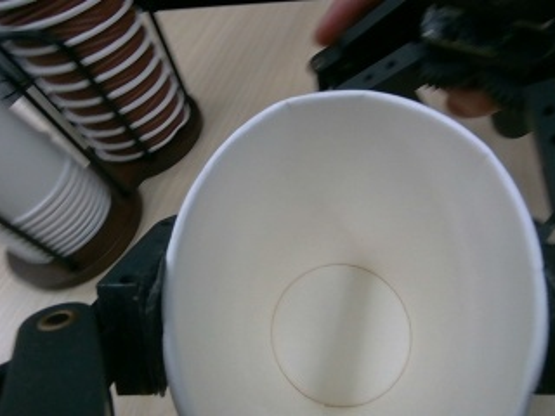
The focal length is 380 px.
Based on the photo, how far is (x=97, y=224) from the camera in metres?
0.281

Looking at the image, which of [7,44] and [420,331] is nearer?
[420,331]

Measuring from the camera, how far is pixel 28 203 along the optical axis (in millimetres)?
238

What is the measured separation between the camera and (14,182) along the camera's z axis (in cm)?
22.9

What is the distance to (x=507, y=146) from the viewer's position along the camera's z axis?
251 mm

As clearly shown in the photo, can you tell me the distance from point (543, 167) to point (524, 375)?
0.085 meters

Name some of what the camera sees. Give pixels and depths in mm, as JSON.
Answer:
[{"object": "rack", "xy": [106, 234], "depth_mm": 280}, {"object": "cup", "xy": [356, 260], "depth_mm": 125}]

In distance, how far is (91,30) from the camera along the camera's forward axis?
0.241 m

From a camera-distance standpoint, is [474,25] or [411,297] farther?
[474,25]

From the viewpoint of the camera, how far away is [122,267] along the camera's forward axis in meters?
0.073

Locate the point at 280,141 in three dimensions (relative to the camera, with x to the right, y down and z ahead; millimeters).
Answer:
(1, -15, 85)

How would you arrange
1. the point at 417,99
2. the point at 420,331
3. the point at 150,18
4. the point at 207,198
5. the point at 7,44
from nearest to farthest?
the point at 207,198, the point at 420,331, the point at 417,99, the point at 7,44, the point at 150,18

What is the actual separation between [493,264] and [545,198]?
19.1cm

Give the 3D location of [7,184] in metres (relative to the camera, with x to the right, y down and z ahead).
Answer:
(-0.157, -0.014, 0.226)

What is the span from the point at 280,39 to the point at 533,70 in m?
0.317

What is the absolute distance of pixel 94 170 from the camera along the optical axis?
28.6 centimetres

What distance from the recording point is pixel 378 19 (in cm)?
15.3

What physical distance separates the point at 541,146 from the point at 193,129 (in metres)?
0.267
